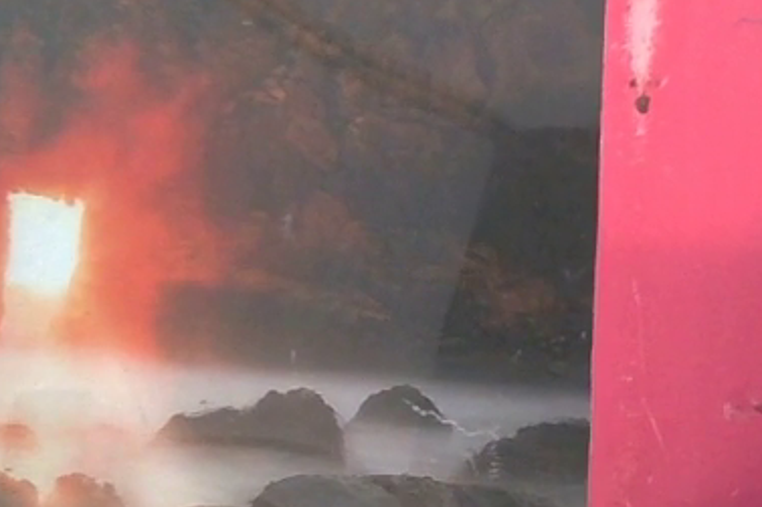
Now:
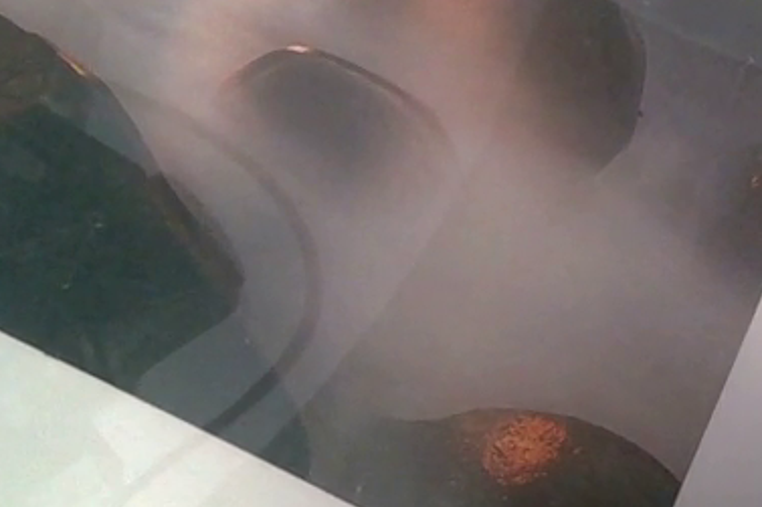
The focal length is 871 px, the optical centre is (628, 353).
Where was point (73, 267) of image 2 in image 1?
out of view
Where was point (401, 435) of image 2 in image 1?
out of view
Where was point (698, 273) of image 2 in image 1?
out of view
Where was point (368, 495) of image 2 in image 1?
out of view
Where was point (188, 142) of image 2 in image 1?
out of view
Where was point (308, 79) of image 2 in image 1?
out of view
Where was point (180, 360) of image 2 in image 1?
out of view
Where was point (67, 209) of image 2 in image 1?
out of view
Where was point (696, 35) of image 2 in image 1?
out of view
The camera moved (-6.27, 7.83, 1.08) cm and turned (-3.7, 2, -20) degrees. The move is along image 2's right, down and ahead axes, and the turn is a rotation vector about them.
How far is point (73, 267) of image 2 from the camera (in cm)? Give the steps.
In image 1: out of view, so can't triangulate
Depth ≈ 15.0 cm
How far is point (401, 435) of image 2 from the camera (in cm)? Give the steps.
In image 1: out of view, so can't triangulate
Depth ≈ 13.5 cm
